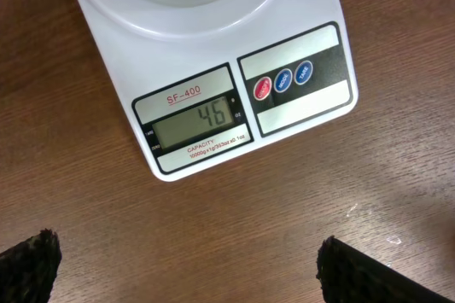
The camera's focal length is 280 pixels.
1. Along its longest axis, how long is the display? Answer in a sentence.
I make the display about 52 millimeters.
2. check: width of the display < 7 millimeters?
No
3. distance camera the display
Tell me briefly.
Looks like 186 millimeters.
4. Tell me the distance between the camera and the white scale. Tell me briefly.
Somewhere near 179 millimeters.
